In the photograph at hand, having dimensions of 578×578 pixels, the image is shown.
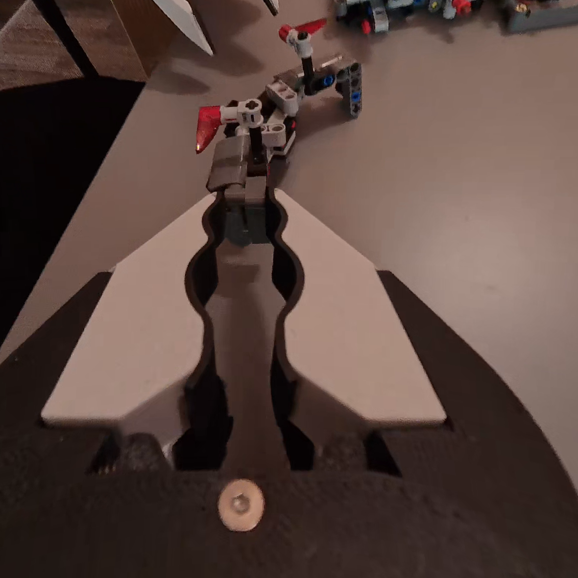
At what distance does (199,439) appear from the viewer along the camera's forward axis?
0.16 metres

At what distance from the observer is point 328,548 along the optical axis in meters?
0.05

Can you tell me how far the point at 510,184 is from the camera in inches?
7.61

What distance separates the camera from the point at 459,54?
22.4 centimetres

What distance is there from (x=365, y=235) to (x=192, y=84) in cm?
15.1

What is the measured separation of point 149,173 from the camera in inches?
8.33

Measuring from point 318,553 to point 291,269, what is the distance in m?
0.06

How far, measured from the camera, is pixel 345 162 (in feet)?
0.67

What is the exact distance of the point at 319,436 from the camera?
3.07 inches

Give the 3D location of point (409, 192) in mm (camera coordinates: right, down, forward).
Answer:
(58, -49, 196)

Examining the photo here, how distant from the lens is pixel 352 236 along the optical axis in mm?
190

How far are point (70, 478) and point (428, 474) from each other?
51mm

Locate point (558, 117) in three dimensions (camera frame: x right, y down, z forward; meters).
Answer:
(0.134, -0.089, 0.204)

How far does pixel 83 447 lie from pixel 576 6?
0.994ft

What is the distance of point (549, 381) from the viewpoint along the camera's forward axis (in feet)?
0.54

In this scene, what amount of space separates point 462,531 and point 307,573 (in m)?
0.02

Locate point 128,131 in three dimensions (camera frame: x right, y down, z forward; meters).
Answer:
(-0.101, -0.099, 0.224)
